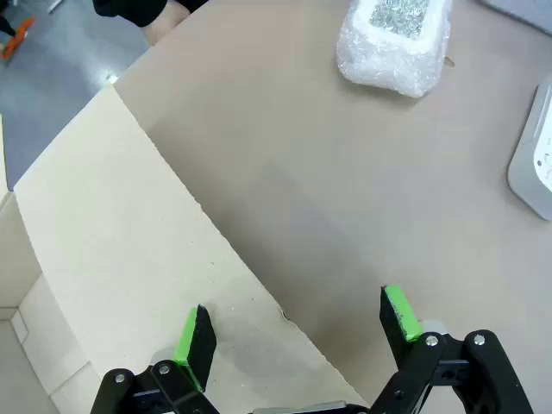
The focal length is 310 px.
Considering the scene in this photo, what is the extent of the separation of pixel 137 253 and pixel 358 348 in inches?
7.11

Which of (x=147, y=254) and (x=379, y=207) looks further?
(x=379, y=207)

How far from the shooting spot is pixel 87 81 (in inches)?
54.98

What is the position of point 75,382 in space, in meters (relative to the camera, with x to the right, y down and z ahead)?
(-0.236, 0.204, 0.275)

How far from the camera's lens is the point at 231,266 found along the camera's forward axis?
141mm

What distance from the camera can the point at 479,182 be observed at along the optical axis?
0.222m

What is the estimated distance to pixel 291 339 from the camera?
0.442 ft

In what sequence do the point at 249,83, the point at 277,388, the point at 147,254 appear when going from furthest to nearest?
1. the point at 249,83
2. the point at 147,254
3. the point at 277,388

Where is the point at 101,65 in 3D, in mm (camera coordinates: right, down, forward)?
(-949, -789, 1394)

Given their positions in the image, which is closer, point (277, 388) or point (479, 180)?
point (277, 388)

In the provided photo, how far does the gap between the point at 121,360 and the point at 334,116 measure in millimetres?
240

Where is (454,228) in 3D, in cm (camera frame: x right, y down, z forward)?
(14.5, 1.4, 22.3)

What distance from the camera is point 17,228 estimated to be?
235mm

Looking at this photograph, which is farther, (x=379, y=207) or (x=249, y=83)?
(x=249, y=83)

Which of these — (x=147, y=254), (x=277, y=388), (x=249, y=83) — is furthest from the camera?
(x=249, y=83)

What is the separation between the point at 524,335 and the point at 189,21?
46.8cm

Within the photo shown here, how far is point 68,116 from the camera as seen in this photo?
4.549 ft

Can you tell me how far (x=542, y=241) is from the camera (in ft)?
0.664

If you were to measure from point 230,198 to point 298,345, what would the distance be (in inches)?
6.12

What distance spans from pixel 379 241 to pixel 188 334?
17.0 cm

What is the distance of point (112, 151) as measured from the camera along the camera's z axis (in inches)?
6.59

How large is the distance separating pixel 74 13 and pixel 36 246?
232.1cm

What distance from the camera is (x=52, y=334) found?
0.287 metres
